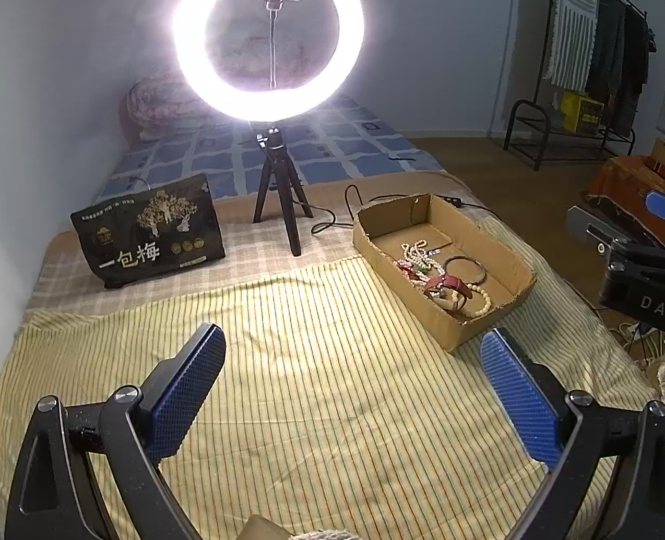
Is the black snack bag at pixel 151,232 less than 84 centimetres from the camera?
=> Yes.
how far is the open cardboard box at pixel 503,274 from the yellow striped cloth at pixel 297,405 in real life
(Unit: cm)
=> About 35.4 centimetres, straight-line.
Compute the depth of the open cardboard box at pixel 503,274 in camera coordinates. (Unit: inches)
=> 17.8 inches.
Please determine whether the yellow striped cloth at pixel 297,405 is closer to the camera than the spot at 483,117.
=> Yes.
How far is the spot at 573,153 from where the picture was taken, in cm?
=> Roughly 188.4 centimetres.
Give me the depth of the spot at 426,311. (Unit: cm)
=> About 38.5 centimetres.
